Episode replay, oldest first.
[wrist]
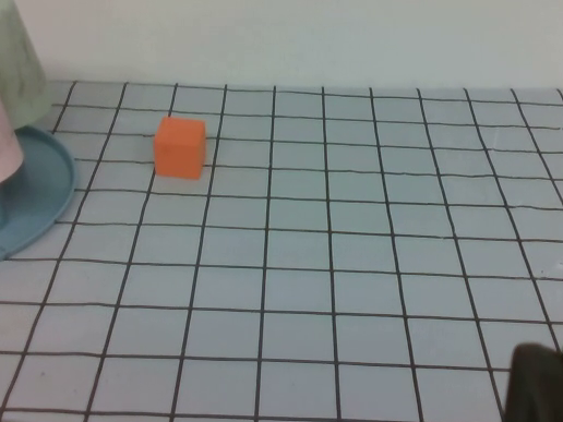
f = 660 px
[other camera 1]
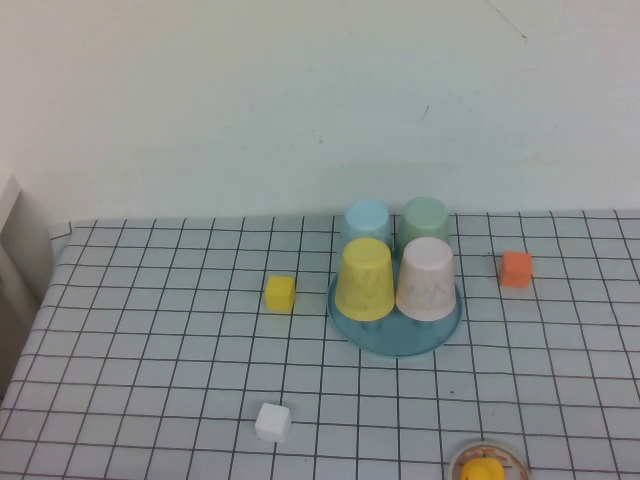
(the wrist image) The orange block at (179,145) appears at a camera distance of 53.8 cm.
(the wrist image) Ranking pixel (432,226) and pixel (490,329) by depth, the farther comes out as pixel (432,226).
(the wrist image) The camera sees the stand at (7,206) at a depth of 51.0 cm.
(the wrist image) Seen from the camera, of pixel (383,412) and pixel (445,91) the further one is pixel (445,91).
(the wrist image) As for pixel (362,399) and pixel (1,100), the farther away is pixel (1,100).
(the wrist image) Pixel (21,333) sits 43.0 cm from the camera.
